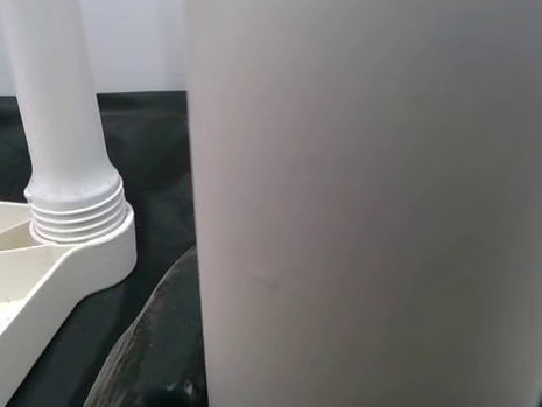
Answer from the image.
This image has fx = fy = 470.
Of point [63, 60] and point [359, 82], the camera is farther from point [63, 60].
A string stretched from point [19, 64] to point [467, 56] would measure 24.1 cm.
The estimated depth of point [19, 64] from the camera is 23.0 cm.
Point [264, 89] lies at a distance from point [371, 14] of about 1.2 cm.
The camera sees point [37, 151] at a depth of 25.0 cm.
A string stretched from point [37, 151] to point [63, 60] would measure 5.1 cm.
The estimated depth of point [467, 56] from the camera is 4.1 cm.
